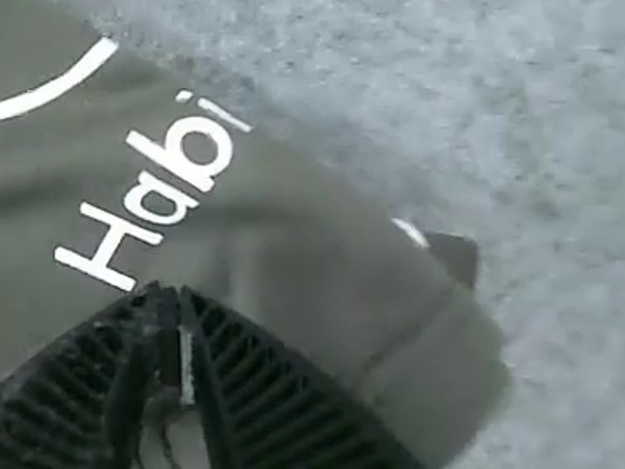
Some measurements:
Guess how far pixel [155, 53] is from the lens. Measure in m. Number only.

0.169

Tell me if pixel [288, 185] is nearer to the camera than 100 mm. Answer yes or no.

no

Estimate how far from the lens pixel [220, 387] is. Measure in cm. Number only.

10.5

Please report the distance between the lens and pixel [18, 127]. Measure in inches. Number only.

5.8

